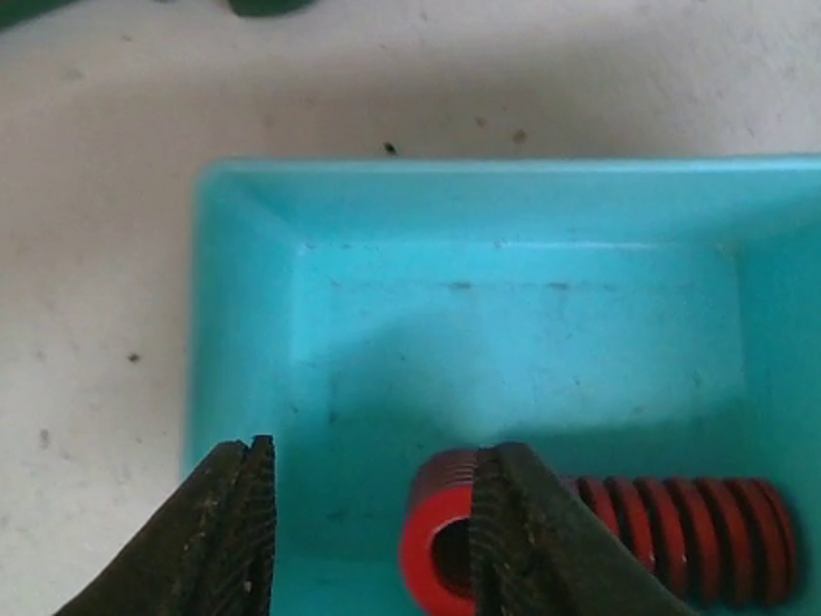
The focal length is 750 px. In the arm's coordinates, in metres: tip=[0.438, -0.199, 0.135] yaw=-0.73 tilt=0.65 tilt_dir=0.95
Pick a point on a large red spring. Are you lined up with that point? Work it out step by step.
Large red spring: at (716, 538)
Where the gripper would land if lowered straight down: (421, 423)
Offset right in the picture ≈ 0.072 m
Offset up in the picture ≈ -0.026 m
Picture right, in the arm's axes = (cos(yaw), sin(yaw)) = (cos(-0.73), sin(-0.73)) = (0.745, -0.667)
Picture up, in the arm's axes = (-sin(yaw), cos(yaw)) = (0.667, 0.745)
Move = offset right × picture right + offset up × picture up = 0.072 × (0.745, -0.667) + (-0.026) × (0.667, 0.745) = (0.036, -0.067) m
New position = tip + move = (0.438, -0.199) + (0.036, -0.067) = (0.474, -0.266) m
Length of the move = √(0.036² + (-0.067)²) = 0.076 m
Lined up (within 0.02 m)? 0.076 ≥ 0.02, so no
